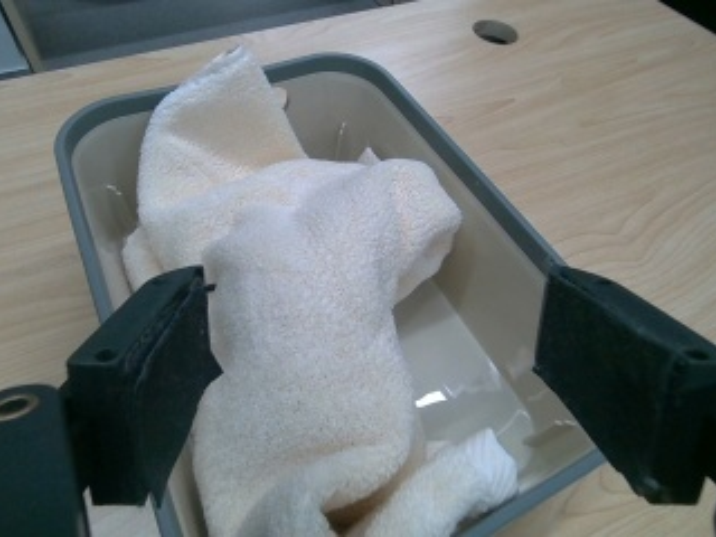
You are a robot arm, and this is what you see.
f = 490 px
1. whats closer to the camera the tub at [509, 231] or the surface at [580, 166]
The tub at [509, 231].
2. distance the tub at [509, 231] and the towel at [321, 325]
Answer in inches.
4.6 inches.
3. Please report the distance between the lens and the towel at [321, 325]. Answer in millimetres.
185 millimetres.
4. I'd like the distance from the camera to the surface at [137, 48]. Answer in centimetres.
140.4 centimetres.
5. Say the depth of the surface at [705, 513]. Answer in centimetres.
26.2 centimetres.
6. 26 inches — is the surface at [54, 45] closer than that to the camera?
No.
